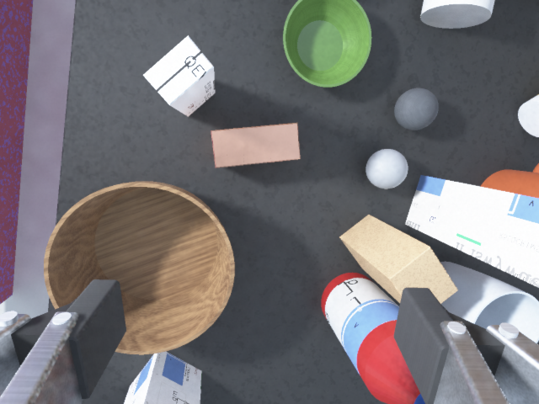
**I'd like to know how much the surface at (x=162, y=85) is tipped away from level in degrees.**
0°

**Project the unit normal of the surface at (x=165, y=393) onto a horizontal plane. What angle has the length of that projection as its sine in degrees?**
90°

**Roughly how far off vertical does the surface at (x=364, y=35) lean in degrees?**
27°

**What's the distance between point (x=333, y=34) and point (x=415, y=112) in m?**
0.107 m

